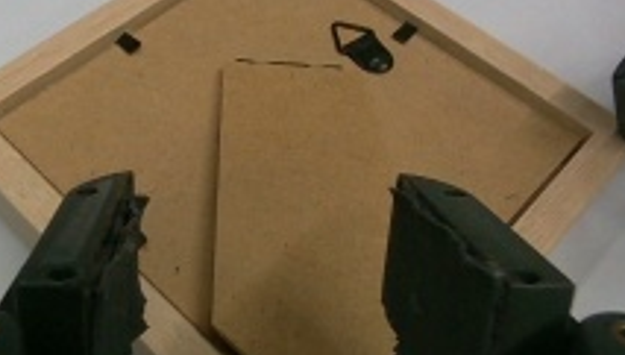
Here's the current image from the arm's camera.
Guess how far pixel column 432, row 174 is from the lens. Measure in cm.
15.4
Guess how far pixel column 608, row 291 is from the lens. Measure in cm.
17.6
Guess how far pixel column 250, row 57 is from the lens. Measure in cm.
16.6
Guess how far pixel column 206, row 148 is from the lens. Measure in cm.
14.8
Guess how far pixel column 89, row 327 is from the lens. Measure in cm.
6.8
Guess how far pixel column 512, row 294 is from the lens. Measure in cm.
7.2
